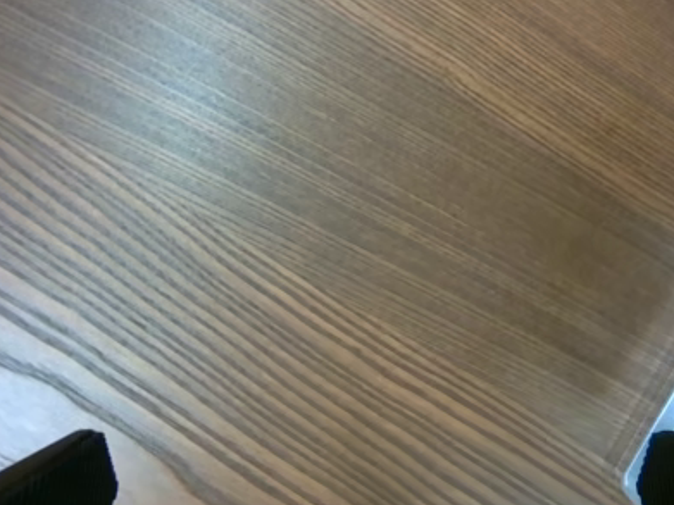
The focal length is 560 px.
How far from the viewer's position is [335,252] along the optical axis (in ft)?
0.923

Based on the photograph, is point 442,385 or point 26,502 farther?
point 442,385

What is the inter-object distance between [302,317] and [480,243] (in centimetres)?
9.7

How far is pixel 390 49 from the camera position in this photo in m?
0.280

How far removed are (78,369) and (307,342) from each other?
11.3 cm

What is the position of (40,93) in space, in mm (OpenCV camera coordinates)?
(-143, -77, 283)

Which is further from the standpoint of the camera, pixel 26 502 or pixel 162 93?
pixel 162 93

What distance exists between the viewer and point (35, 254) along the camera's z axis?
0.930 ft

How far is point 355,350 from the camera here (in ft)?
0.925

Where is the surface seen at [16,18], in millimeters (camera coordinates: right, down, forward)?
(-154, -113, 283)

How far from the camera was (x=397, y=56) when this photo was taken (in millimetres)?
280

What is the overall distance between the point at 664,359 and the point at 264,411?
0.688 ft

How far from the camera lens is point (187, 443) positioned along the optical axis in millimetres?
284

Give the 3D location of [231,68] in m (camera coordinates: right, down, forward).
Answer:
(-0.051, -0.091, 0.282)

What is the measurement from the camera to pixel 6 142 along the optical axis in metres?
0.283

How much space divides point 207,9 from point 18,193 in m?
0.129

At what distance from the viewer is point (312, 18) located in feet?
0.921

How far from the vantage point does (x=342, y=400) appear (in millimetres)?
282

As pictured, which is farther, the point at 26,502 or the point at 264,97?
the point at 264,97

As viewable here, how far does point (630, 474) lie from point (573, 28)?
235 mm

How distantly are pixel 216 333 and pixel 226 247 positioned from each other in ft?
0.141
